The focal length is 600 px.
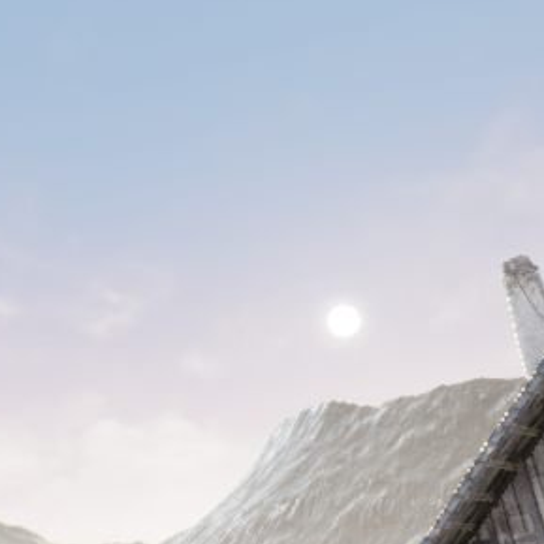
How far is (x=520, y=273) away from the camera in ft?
45.7

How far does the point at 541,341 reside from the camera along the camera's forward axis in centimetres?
1308

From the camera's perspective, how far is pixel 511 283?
1401cm

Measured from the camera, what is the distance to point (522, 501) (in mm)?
7316

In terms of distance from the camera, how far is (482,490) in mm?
7328

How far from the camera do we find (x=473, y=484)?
715 centimetres

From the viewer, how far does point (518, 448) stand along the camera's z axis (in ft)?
24.1

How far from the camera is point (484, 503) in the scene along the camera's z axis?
7492 mm
